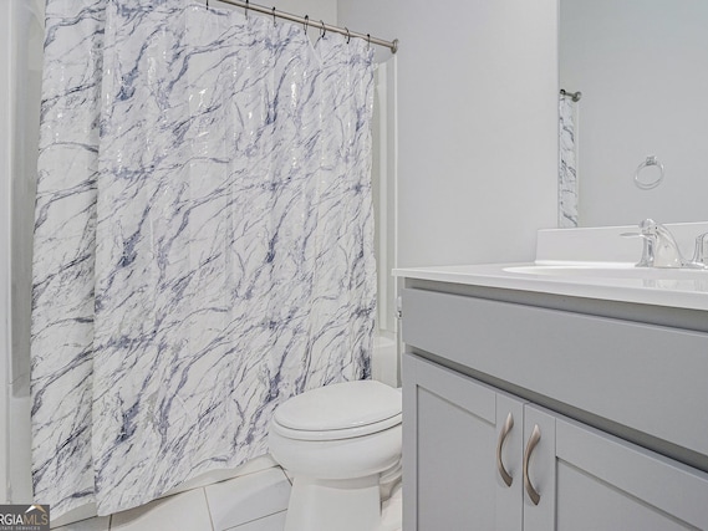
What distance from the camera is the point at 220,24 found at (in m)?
1.57

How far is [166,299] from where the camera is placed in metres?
1.48

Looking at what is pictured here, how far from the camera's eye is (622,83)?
1113 millimetres

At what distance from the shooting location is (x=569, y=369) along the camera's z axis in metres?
0.60

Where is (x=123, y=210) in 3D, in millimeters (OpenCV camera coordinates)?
(-758, -181, 1404)

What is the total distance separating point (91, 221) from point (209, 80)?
2.13 feet

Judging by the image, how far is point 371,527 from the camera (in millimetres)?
1316

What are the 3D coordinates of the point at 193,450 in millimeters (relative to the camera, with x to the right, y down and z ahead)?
(-583, 675, 1541)

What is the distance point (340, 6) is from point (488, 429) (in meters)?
2.42

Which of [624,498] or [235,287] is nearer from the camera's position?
[624,498]

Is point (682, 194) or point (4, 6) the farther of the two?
point (4, 6)

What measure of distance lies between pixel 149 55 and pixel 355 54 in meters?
0.82

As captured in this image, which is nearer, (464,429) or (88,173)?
(464,429)

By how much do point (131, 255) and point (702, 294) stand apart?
1.49 m

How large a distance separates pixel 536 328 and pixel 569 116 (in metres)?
0.89

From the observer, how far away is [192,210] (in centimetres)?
152

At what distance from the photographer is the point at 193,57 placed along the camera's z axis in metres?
1.53

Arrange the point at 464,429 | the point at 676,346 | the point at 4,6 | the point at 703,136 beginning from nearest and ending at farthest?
1. the point at 676,346
2. the point at 464,429
3. the point at 703,136
4. the point at 4,6

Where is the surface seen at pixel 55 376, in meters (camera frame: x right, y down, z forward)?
(-0.94, 0.35, 1.35)

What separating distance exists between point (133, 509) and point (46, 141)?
126 centimetres

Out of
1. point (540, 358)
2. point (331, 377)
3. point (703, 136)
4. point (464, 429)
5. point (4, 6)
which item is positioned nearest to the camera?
point (540, 358)

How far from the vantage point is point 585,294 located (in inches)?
23.0

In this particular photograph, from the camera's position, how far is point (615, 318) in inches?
22.1
